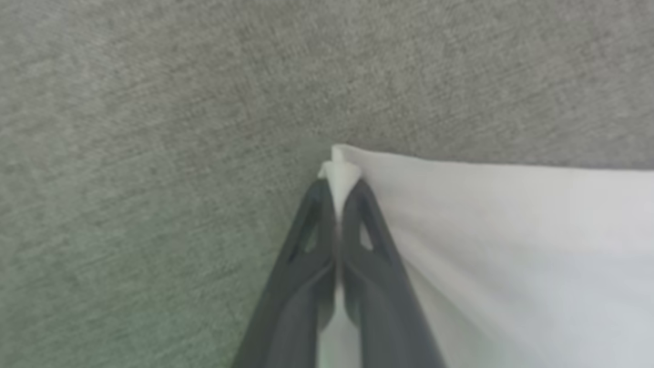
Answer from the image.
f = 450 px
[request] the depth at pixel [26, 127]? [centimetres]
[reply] Close to 9.3 centimetres.
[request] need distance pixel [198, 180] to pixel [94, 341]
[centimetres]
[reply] 4.1 centimetres or so.
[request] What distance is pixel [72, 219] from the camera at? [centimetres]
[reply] Depth: 9.5 centimetres.
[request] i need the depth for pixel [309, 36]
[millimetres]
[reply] Approximately 90 millimetres.
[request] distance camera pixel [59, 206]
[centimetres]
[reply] It's about 9.4 centimetres away.
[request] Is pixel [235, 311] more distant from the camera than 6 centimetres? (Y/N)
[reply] Y.
